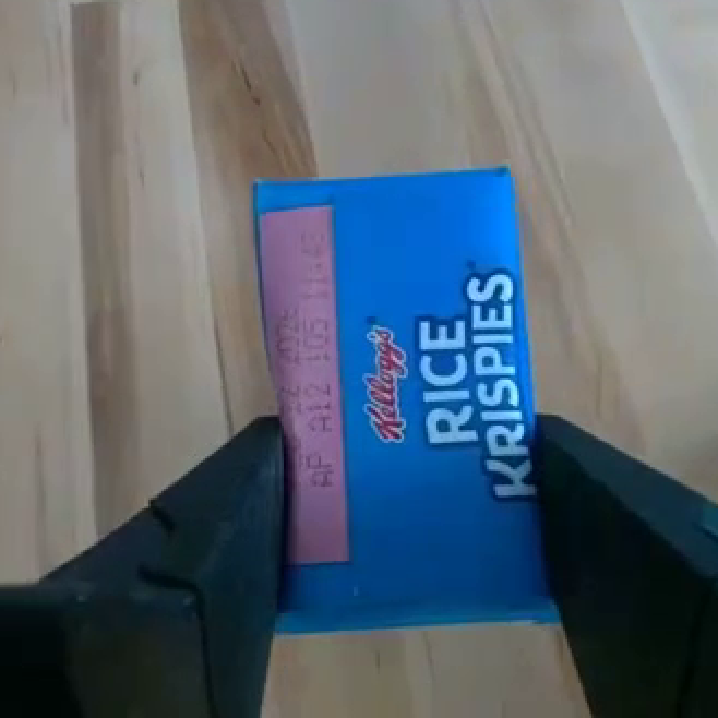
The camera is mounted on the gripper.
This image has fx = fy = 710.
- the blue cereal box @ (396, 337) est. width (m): 0.037
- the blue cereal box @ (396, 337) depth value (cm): 10.8
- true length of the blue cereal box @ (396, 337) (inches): 2.7
